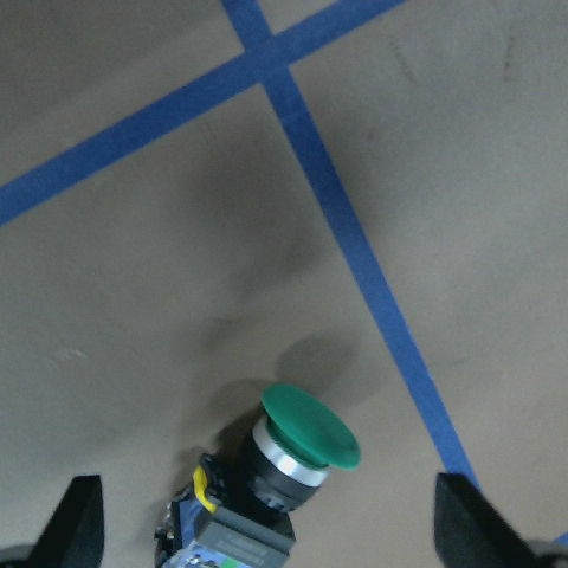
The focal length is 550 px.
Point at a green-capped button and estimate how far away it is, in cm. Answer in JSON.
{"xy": [304, 426], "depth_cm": 17.0}
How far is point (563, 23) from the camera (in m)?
0.184
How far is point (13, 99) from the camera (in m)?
0.162
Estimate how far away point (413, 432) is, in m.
0.214
